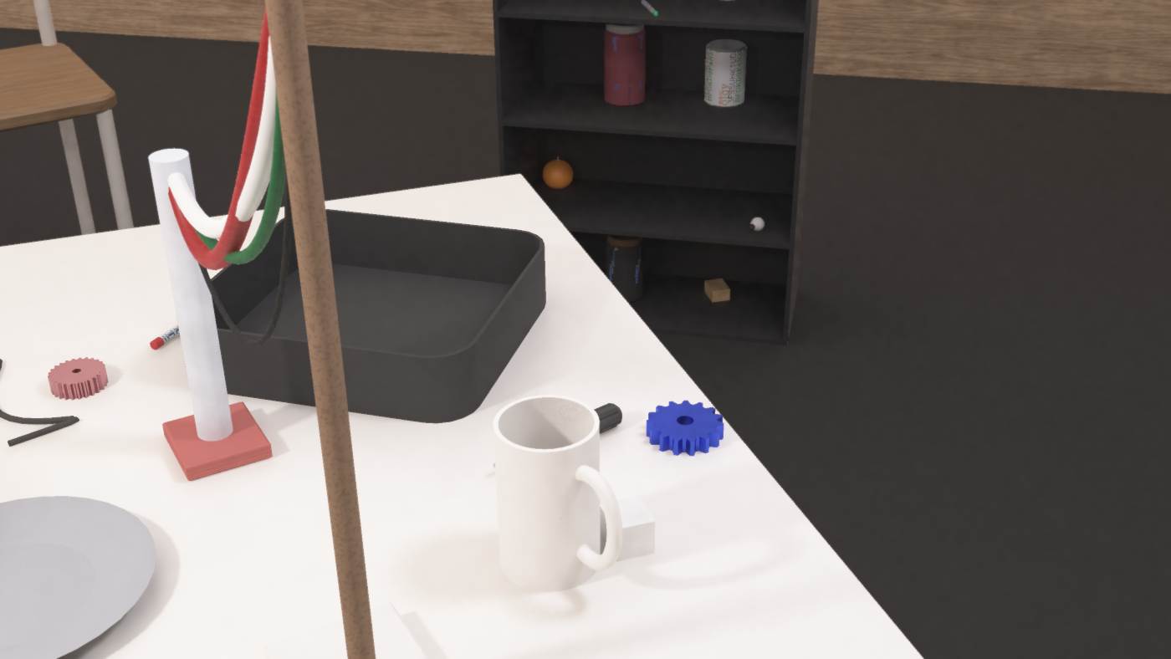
> Report the longest visible dimension of the mug. No need to be exact.
127 mm
> What is the distance between the camera and the block? No need to be exact.
890 mm
> How wide does the gear @ (685, 427) measure? No need to be exact.
59 mm
